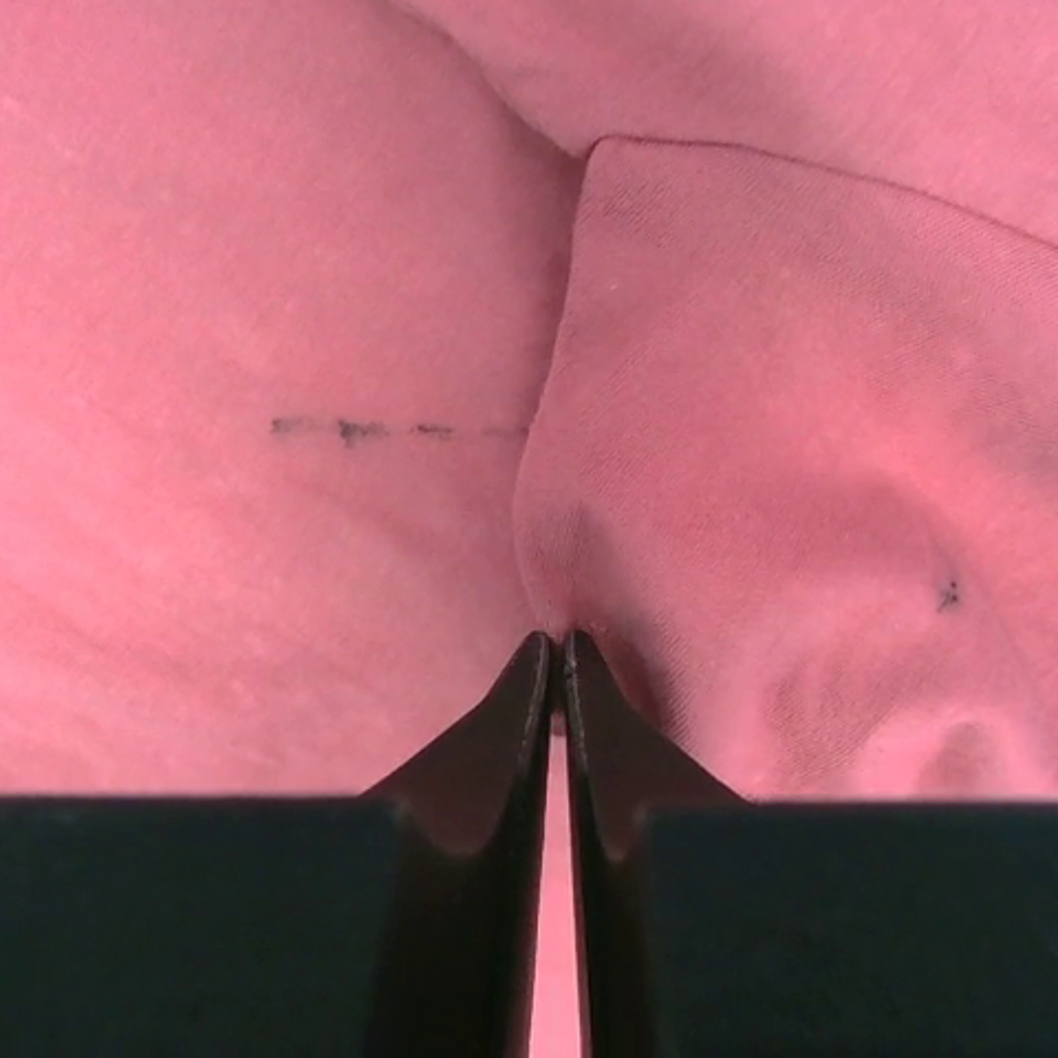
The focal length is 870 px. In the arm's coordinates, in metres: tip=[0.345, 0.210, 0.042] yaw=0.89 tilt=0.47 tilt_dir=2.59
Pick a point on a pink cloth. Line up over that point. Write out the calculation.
Pink cloth: at (796, 347)
Spot straight below the gripper: (560, 629)
Gap right in the picture ≈ 0.038 m
Gap up in the picture ≈ 0.050 m
Picture right, in the arm's axes = (cos(yaw), sin(yaw)) = (cos(0.89), sin(0.89)) = (0.629, 0.777)
Picture up, in the arm's axes = (-sin(yaw), cos(yaw)) = (-0.777, 0.629)
Move = gap right · picture right + gap up · picture up = 0.038 · (0.629, 0.777) + 0.050 · (-0.777, 0.629) = (-0.015, 0.061) m
Target = tip + move = (0.345, 0.210) + (-0.015, 0.061) = (0.330, 0.271) m
Length of the move = √((-0.015)² + 0.061²) = 0.063 m
Lined up before moving (within 0.02 m)? 0.063 ≥ 0.02, so no
